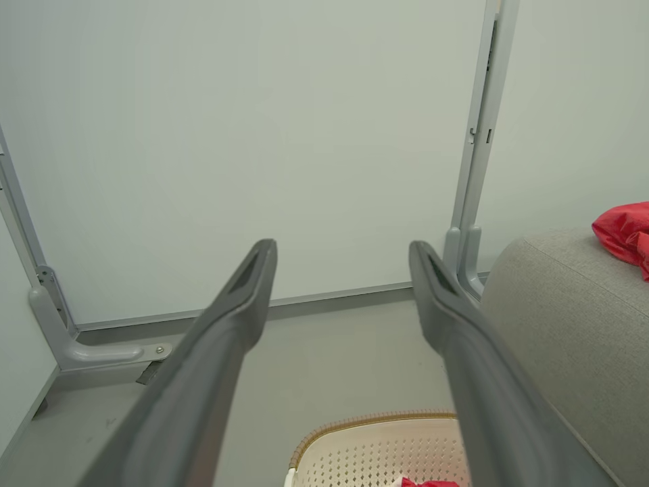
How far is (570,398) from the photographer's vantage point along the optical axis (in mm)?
487

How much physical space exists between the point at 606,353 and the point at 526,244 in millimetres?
231

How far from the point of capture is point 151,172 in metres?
0.661

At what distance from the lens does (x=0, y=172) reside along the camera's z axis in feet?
1.879

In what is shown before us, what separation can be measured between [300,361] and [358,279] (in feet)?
0.844

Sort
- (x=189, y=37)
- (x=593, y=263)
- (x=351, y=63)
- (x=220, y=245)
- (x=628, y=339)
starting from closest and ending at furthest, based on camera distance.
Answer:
1. (x=628, y=339)
2. (x=593, y=263)
3. (x=189, y=37)
4. (x=351, y=63)
5. (x=220, y=245)

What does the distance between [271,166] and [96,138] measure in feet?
1.080

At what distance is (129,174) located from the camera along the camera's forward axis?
65.4cm

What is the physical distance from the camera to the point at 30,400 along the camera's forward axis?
0.561m

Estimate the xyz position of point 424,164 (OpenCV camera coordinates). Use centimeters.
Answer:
(24.4, -19.1, 79.3)

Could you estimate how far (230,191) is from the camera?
71.4 centimetres

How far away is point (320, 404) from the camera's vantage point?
0.675 meters

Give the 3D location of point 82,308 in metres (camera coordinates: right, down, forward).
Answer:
(-0.544, 0.146, 0.749)

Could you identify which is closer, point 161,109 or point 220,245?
point 161,109

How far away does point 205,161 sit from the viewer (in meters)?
0.676

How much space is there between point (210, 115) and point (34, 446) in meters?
0.691

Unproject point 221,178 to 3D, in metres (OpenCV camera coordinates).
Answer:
(-0.215, -0.137, 0.698)

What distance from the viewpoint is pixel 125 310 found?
77.8 centimetres

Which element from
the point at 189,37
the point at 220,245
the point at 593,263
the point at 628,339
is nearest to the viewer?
the point at 628,339

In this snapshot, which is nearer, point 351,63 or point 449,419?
point 449,419

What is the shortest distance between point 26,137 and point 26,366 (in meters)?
0.403

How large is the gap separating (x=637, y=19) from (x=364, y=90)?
0.736 meters

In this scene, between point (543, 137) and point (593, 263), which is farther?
point (543, 137)
